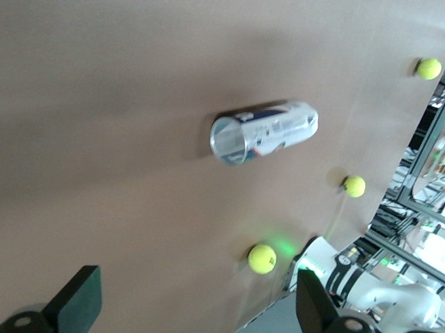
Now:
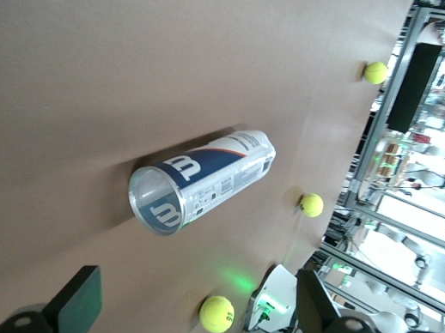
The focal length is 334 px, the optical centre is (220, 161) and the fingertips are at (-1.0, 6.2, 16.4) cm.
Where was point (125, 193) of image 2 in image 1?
[206, 135]
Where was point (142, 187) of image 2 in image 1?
[218, 130]
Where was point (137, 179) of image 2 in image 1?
[216, 125]
